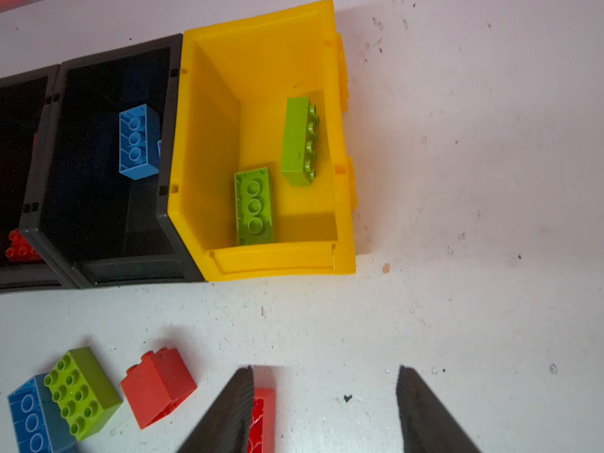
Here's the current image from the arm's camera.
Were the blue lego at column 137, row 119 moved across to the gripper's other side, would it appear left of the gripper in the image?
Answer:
no
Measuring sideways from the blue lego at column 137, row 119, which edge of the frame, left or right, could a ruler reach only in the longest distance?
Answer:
right
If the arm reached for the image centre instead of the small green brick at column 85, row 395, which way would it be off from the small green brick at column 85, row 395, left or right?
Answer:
right
